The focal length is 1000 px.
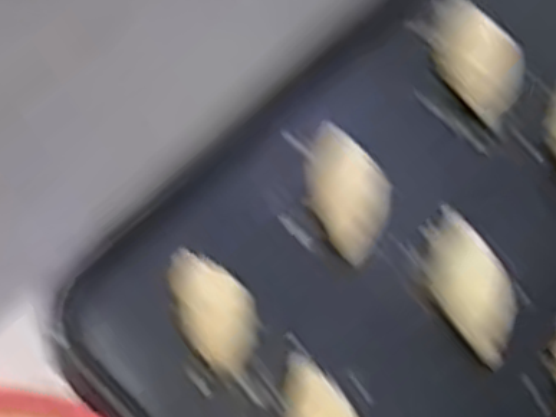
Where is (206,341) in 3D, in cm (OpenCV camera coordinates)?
(-3.9, 7.1, 52.8)

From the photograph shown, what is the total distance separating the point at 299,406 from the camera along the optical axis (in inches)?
19.69

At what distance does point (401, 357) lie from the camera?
55.5 cm

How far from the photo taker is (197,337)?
53.0cm

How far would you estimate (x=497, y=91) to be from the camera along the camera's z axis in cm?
59.7

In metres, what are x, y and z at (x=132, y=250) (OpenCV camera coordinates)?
(-0.082, 0.024, 0.554)

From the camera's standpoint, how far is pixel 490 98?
23.54 inches

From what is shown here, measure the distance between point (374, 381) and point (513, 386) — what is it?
74 millimetres

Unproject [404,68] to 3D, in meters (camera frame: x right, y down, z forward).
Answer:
(0.073, -0.081, 0.596)

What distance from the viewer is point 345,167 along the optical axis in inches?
21.97

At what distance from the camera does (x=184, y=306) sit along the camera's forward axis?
0.530m

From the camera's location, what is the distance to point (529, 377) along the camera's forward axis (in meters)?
0.540

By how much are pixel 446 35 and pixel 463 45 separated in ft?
0.038

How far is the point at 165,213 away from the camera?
558 millimetres
